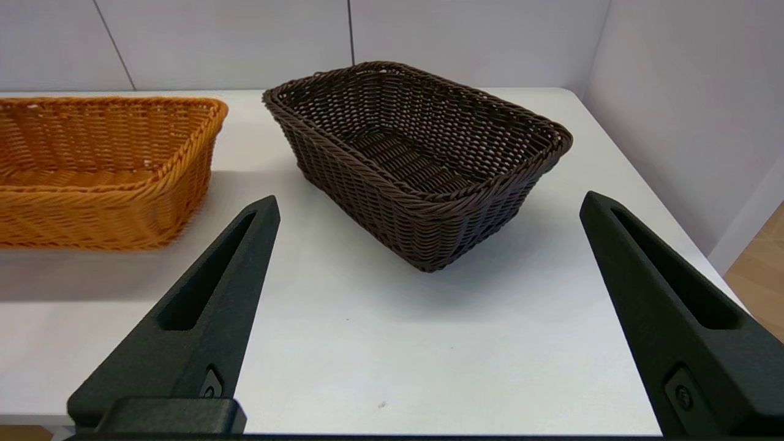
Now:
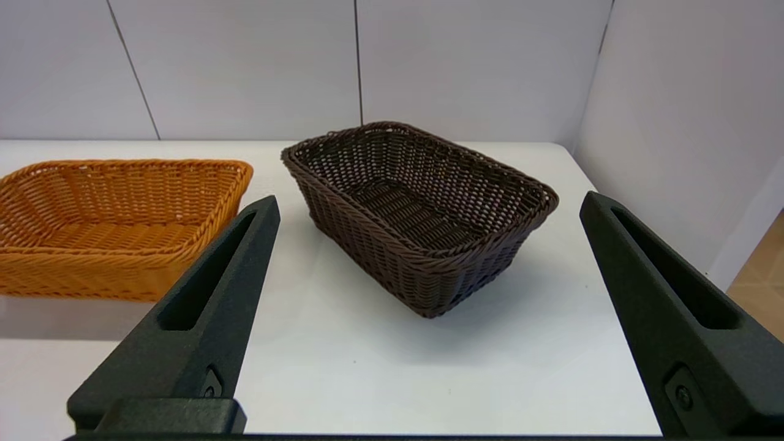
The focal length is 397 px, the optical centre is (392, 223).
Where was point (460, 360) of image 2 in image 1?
[463, 315]
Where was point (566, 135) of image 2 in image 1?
[575, 79]
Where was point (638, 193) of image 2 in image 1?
[655, 137]
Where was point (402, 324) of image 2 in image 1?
[399, 278]
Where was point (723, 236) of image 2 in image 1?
[755, 177]
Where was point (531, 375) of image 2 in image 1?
[541, 330]
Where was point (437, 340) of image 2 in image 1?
[438, 295]
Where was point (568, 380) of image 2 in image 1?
[581, 334]
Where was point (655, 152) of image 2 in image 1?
[676, 90]
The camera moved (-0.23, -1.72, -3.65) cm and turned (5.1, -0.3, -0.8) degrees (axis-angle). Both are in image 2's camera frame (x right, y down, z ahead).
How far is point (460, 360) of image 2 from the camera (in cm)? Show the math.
Same point in image 1: (463, 315)
Lens distortion: small
Without the rotation = (463, 315) rotated by (-5.1, 0.3, 0.8) degrees = (465, 354)
Shift in y = 354 − 360 = -6 px, too small to triangulate
Estimated depth ≈ 34.3 cm
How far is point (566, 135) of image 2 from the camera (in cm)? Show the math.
Same point in image 1: (575, 79)
Lens distortion: small
Without the rotation = (575, 79) rotated by (-5.1, 0.3, 0.8) degrees = (574, 120)
Shift in y = 120 − 135 = -15 px
Pixels from centre = 120 − 223 = -103 px
Depth = (focal length × move down − pixels from centre × move ahead) ÷ shift = (397 × (-1.72) − (-103) × (-3.65)) ÷ (-15) = (-682.84 − 375.95) ÷ (-15) = -1058.79 ÷ (-15) = 70.6 cm
